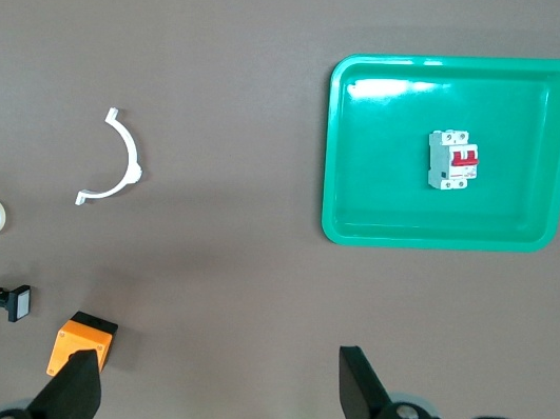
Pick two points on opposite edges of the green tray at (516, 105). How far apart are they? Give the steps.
Real span: about 26.2 cm
Edge pixels: (447, 247), (454, 57)
Apparent span = sqrt((454 - 447)^2 + (247 - 57)^2) = 190 px
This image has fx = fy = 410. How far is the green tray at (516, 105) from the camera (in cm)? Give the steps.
Distance from the camera = focal length * real span / apparent span = 410 * 26.2 / 190 = 56.5 cm
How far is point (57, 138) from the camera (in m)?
0.603
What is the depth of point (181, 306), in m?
0.649
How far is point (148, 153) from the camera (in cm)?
60.2
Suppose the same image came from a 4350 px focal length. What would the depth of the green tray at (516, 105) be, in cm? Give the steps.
Distance from the camera = focal length * real span / apparent span = 4350 * 26.2 / 190 = 599.8 cm
